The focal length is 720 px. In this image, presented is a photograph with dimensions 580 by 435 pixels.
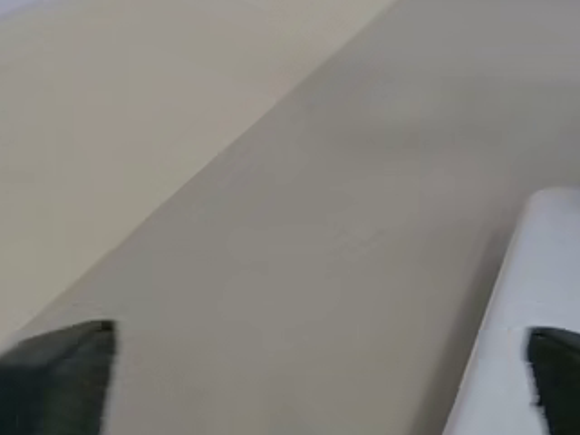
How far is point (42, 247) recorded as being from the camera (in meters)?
0.346

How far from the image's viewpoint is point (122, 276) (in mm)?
317

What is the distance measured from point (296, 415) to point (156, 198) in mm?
189

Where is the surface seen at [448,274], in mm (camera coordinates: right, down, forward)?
(63, 23, 287)

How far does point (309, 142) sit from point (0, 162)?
18.9 centimetres

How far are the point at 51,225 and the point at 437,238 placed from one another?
0.192 m

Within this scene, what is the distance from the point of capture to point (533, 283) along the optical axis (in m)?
0.240

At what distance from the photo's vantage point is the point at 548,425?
9.5cm

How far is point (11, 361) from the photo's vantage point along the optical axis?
78 millimetres

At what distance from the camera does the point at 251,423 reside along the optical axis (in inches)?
8.74

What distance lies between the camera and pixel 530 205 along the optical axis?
0.940 ft

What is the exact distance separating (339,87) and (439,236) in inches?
8.39

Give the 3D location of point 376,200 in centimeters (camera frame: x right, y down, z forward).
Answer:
(4.2, -0.8, 35.7)

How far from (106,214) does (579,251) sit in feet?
0.748

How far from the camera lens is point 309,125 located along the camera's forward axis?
1.480ft

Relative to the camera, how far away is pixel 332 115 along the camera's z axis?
463mm

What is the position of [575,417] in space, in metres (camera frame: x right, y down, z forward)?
(0.036, 0.025, 0.087)
